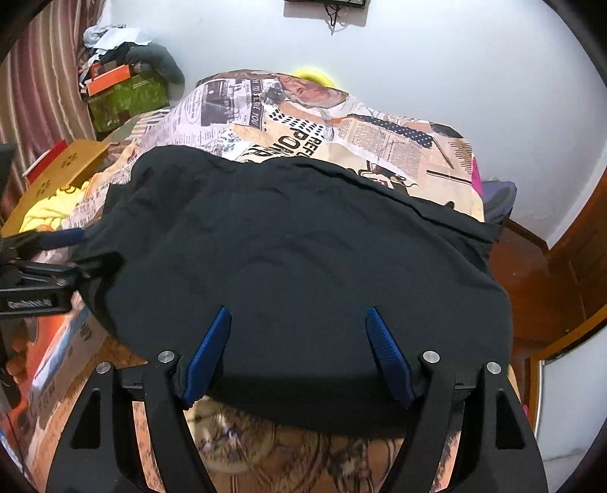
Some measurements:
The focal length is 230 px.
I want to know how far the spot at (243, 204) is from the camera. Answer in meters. 0.172 m.
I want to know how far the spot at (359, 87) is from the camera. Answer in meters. 0.966 m.
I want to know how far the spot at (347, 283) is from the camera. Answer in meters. 0.134 m.
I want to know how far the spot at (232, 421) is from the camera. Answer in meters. 0.125 m.
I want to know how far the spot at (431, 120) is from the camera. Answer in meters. 0.958 m.
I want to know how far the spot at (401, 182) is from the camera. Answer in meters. 0.394 m.
